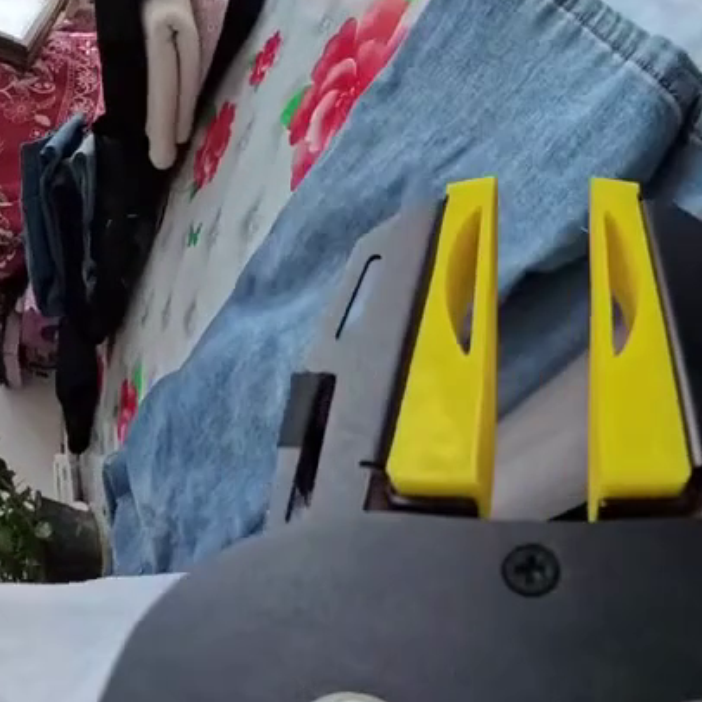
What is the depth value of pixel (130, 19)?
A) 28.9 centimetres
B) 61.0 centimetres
B
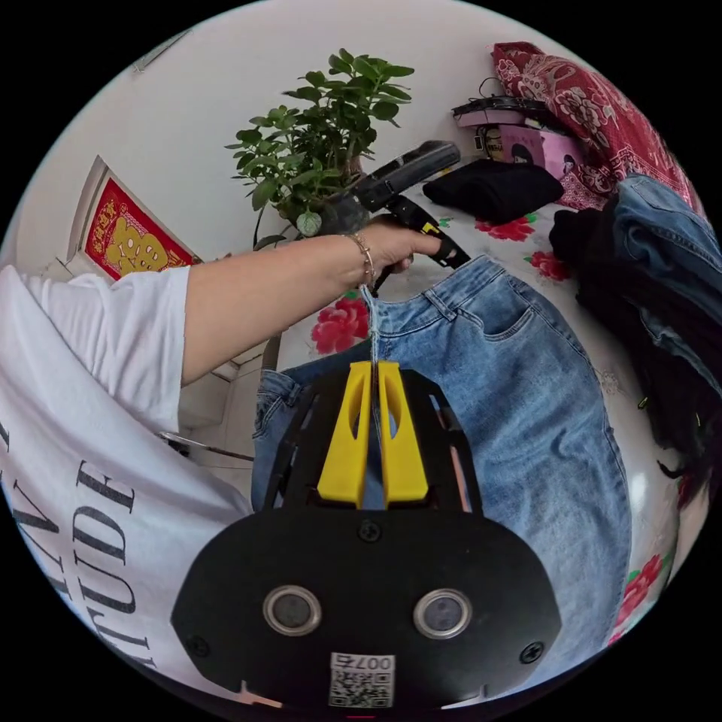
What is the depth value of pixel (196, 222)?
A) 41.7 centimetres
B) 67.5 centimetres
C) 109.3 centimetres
B
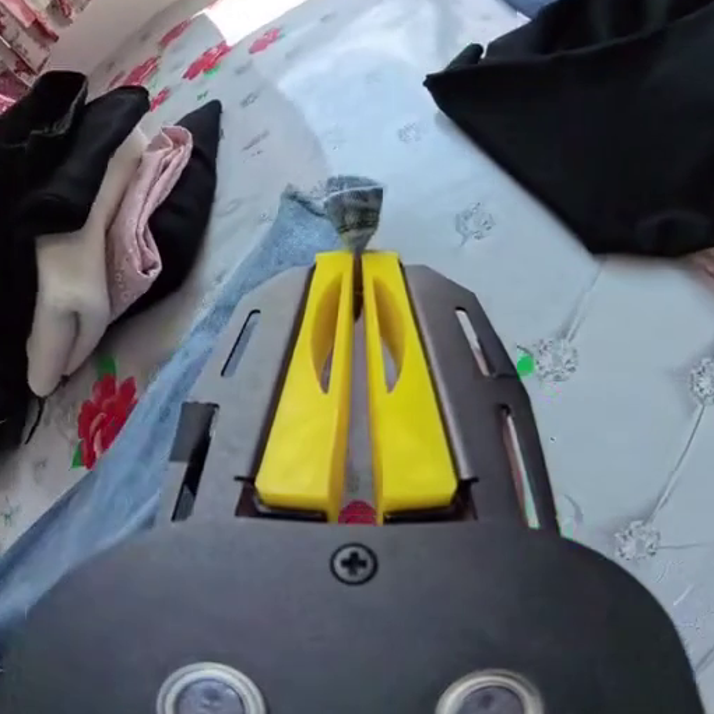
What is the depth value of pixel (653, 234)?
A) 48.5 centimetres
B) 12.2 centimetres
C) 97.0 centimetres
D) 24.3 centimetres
D
